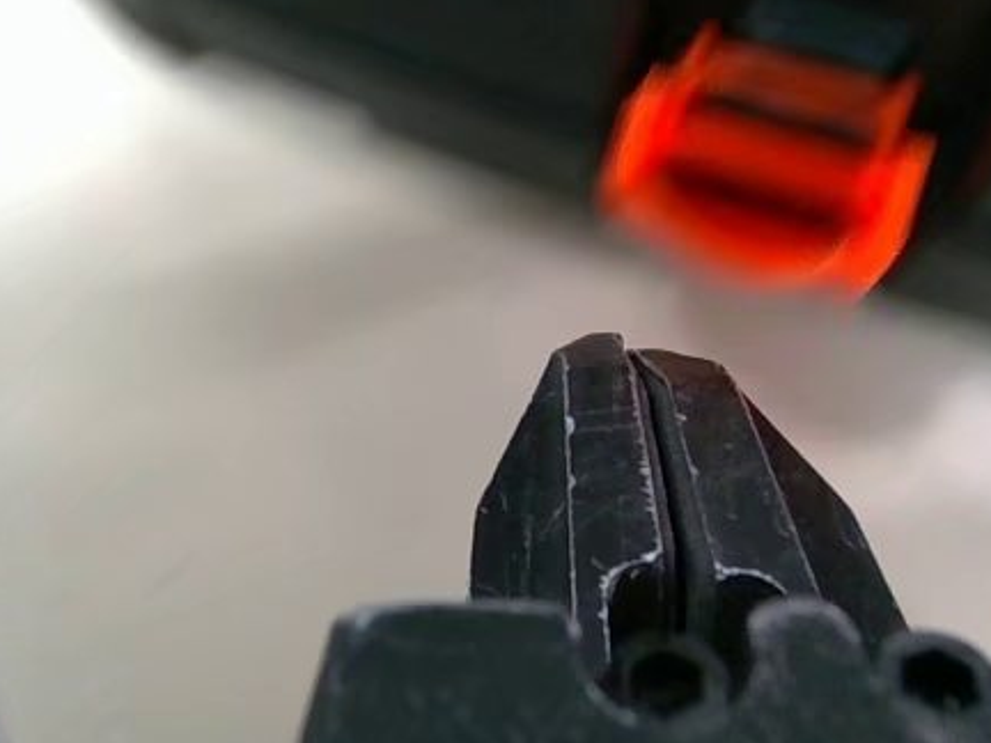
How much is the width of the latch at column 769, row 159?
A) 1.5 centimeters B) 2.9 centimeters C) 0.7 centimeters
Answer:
B
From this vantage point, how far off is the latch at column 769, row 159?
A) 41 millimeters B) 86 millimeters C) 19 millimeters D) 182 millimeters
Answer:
B
